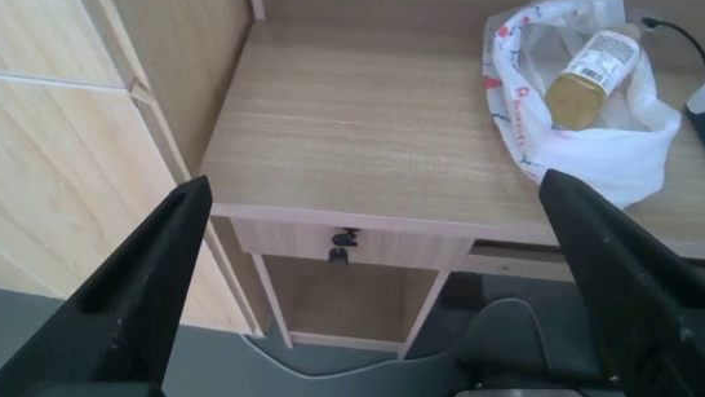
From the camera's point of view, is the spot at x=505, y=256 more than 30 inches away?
no
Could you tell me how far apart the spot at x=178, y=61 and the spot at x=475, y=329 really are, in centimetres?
95.8 centimetres
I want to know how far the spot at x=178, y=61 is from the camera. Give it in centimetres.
45.6 centimetres
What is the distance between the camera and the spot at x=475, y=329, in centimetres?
111.0 centimetres
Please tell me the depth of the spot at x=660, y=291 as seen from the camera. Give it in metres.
0.087 metres
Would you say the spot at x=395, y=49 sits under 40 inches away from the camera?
yes
